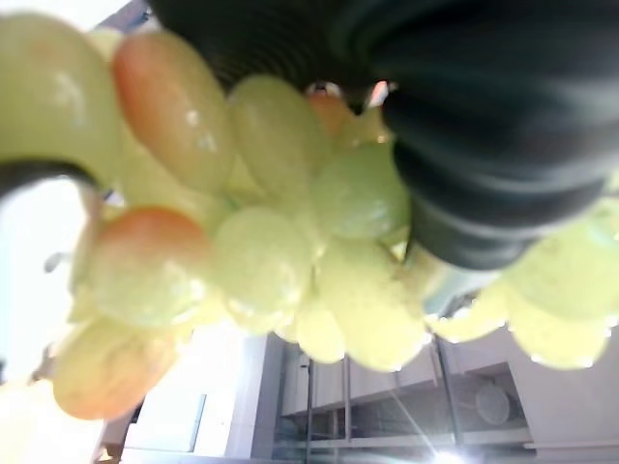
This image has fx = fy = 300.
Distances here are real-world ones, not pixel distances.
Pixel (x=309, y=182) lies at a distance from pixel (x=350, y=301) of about 3.4 centimeters.
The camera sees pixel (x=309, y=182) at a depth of 8.1 centimeters.
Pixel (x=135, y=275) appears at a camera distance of 7.1 centimeters.
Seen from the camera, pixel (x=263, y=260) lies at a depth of 7.9 centimeters.
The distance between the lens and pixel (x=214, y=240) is 8.1 centimeters.
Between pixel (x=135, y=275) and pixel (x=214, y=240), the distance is 2.0 centimeters.
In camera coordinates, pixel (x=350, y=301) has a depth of 8.2 centimeters.
